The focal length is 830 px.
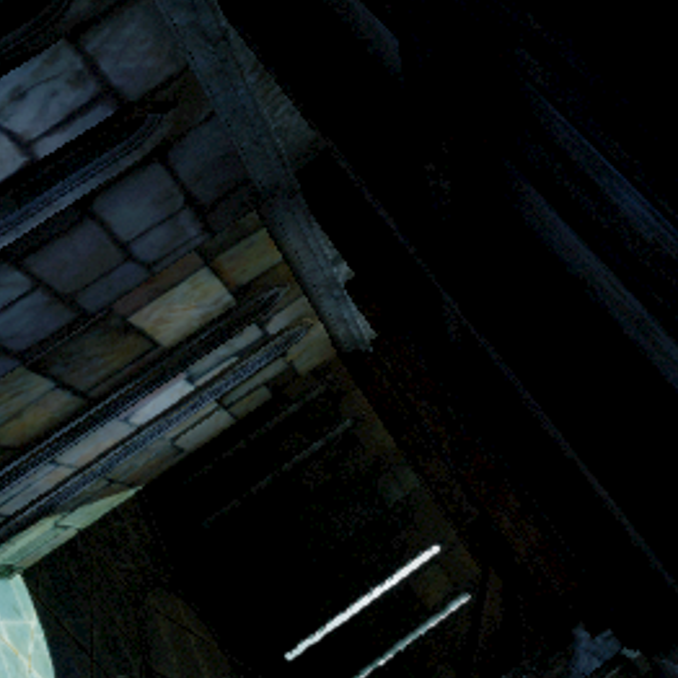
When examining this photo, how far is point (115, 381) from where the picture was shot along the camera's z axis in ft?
20.0

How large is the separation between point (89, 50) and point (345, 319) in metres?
4.55

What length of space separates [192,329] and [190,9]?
10.3 feet

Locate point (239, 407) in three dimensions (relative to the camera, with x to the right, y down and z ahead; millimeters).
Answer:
(-972, 586, 8155)

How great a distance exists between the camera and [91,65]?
11.0ft

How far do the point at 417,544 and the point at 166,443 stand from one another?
9.28 m

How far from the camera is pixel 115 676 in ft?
31.1

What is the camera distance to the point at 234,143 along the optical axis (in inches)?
172

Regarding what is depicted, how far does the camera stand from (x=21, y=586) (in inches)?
337

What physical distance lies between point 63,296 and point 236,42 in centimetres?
196

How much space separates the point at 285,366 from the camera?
793 centimetres

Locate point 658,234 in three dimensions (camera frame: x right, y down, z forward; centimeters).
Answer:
(68, -24, 179)

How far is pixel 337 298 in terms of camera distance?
22.8ft

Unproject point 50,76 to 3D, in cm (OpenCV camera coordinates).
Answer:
(-120, -109, 324)

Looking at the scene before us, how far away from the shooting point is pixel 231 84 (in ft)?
12.5

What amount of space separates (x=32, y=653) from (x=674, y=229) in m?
7.86

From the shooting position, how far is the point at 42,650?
27.2 feet
